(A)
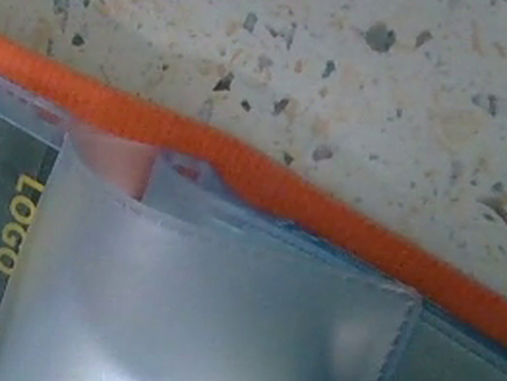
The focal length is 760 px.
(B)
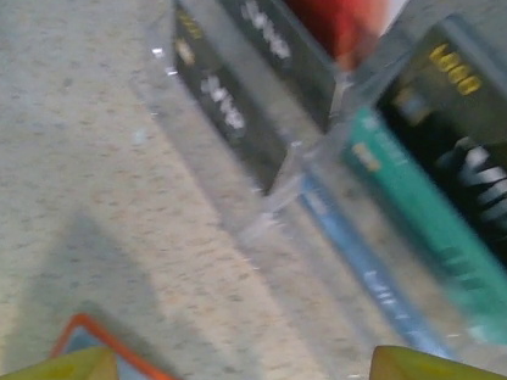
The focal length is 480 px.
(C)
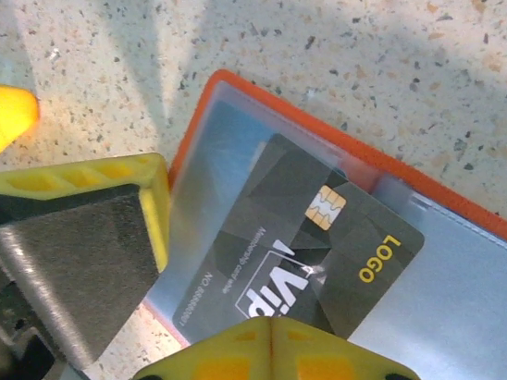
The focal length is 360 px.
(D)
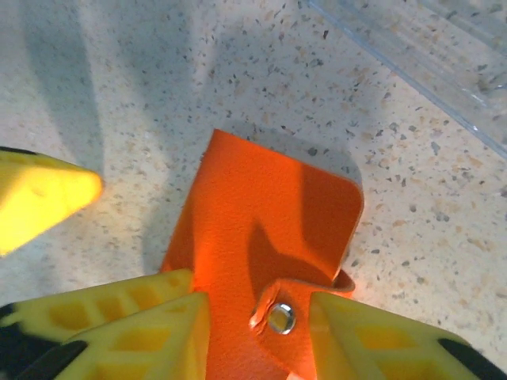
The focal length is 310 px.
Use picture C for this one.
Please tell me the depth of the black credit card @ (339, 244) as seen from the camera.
Roughly 0.104 metres.
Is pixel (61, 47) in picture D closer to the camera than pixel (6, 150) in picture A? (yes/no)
No.
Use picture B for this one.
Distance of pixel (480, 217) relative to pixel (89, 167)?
Roughly 0.218 metres.
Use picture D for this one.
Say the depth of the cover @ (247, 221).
Roughly 0.116 metres.
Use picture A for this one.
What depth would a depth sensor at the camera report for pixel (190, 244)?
Roughly 0.092 metres.
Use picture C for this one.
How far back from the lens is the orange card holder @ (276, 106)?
Roughly 0.121 metres.
